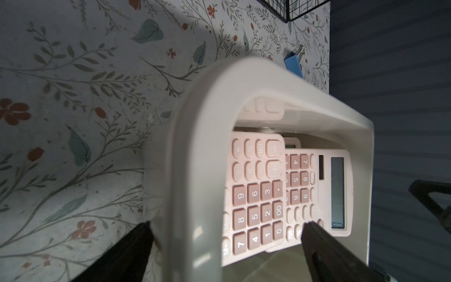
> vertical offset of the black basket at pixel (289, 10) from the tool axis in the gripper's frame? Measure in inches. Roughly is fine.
up 7
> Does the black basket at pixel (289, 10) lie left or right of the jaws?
right
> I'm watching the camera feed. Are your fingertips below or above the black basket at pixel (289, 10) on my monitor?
below
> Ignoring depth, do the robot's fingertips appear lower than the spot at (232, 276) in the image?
no
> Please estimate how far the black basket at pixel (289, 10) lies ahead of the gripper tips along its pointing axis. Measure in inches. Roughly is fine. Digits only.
13
